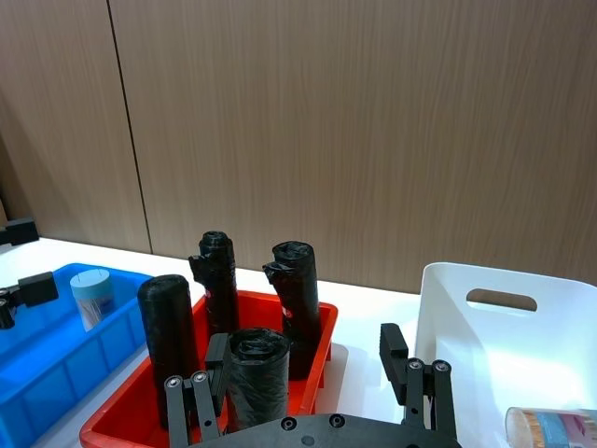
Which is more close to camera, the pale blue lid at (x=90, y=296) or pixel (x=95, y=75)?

The pale blue lid at (x=90, y=296)

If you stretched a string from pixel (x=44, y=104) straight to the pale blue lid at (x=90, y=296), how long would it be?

448 millimetres

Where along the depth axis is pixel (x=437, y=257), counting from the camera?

582 millimetres

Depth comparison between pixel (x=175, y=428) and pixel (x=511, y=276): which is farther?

Pixel (x=511, y=276)

